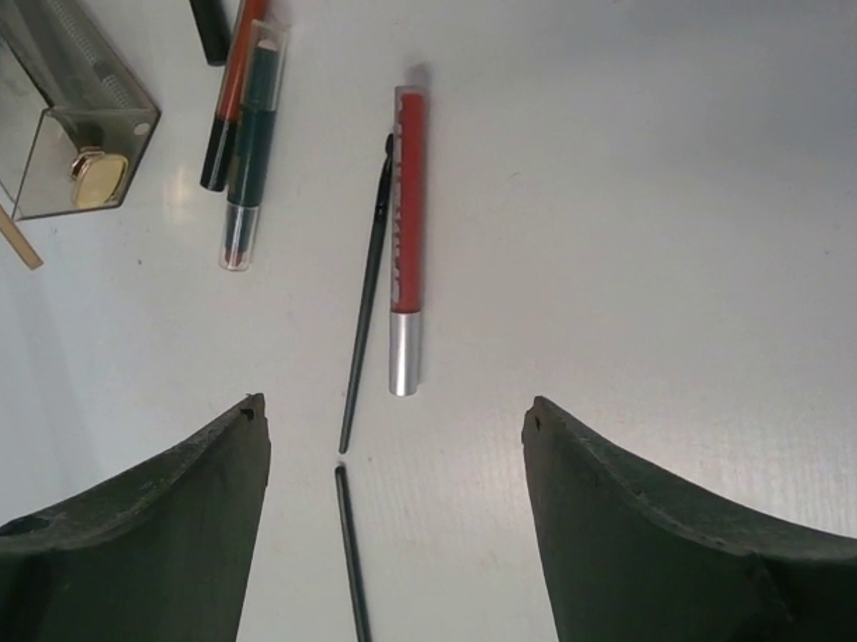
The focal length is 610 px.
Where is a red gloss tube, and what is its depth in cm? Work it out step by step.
Position in the image: (408, 200)
Edges: (404, 395), (410, 86)
Size in pixels = sqrt((410 - 404)**2 + (395 - 86)**2) = 309 px
Physical size ~ 13.2 cm
Depth = focal length * physical size / size in pixels = 610 * 13.2 / 309 = 26.1 cm
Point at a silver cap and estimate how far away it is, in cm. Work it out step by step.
Position in the image: (403, 322)
Edges: (405, 313), (405, 395)
Size in pixels = 395 - 313 = 82 px
Physical size ~ 3.8 cm
Depth = focal length * physical size / size in pixels = 610 * 3.8 / 82 = 28.3 cm
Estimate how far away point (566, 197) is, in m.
0.223
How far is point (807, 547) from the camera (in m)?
0.062
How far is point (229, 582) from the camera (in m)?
0.113
